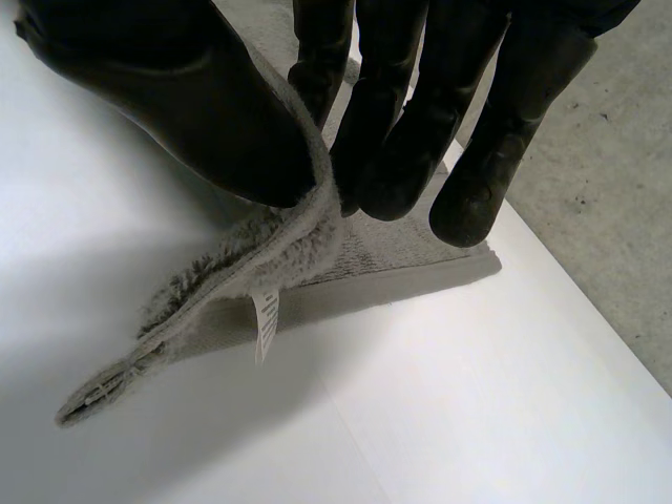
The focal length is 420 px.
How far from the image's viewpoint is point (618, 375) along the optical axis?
46.8 centimetres

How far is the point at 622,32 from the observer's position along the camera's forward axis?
0.533m

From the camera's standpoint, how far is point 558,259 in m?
0.604

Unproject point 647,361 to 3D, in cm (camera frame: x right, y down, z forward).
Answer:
(42.3, 15.2, 54.9)

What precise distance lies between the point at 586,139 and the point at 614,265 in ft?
0.585

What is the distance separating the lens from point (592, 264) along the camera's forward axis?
0.578 metres

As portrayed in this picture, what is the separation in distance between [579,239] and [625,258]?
6.0 centimetres

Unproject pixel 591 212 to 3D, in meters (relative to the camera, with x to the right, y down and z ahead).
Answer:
(0.362, -0.050, 0.573)

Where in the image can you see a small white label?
[268, 315]

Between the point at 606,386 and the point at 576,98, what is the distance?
38.7 centimetres

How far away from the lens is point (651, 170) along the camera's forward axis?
0.528m

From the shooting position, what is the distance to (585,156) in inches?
22.49

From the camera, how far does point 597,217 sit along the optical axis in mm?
569

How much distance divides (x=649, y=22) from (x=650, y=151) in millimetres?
160

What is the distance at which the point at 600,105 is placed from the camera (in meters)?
0.555
